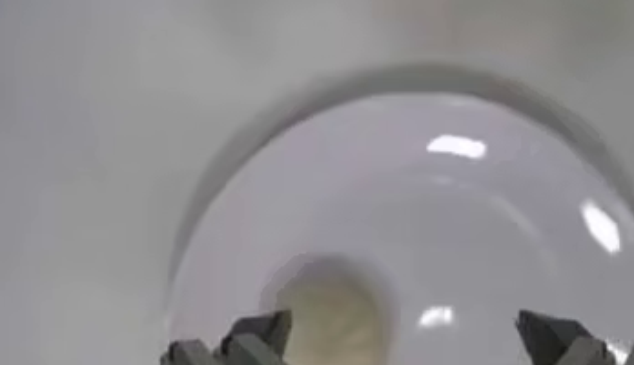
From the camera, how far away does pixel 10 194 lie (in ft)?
1.257

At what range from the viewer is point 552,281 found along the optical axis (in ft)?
1.189

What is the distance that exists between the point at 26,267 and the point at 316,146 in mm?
192

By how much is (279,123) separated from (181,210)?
0.081 meters

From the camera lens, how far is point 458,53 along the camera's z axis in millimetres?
369

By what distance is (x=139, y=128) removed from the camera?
1.241 feet

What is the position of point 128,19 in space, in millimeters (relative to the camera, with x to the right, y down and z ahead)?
(-114, -100, 379)

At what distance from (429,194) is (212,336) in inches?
6.19

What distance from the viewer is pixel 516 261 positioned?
0.364m

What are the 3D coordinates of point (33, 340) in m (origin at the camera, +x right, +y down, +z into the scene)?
(-0.172, 0.096, 0.382)

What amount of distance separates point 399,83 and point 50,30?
0.217 meters

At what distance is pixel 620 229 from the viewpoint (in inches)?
13.61

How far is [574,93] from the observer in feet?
1.200

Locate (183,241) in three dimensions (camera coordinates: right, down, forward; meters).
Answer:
(-0.081, 0.036, 0.377)

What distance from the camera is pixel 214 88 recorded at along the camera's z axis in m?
0.376

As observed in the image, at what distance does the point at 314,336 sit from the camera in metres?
0.368

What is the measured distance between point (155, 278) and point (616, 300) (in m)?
0.285

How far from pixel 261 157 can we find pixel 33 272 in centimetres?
15.8
